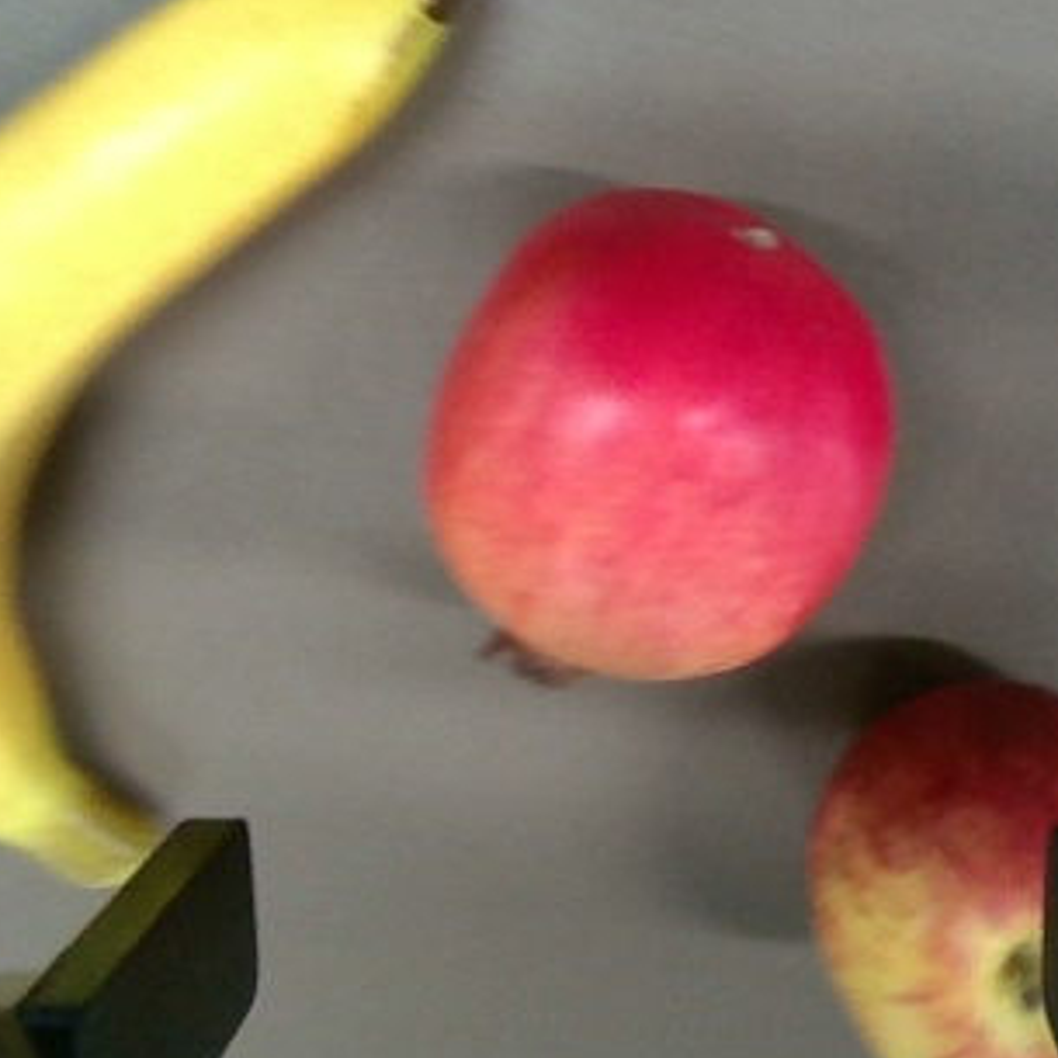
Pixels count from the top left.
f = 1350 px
**Cutting the print down the middle and keeping only the right piece, would you still have most of the apple @ (941, 809)?**
yes

**If this image were projected onto a thin screen and watched from in front of the screen, would the apple @ (941, 809) appear to the right or left of the pink-red round fruit @ (664, 400)?**
right

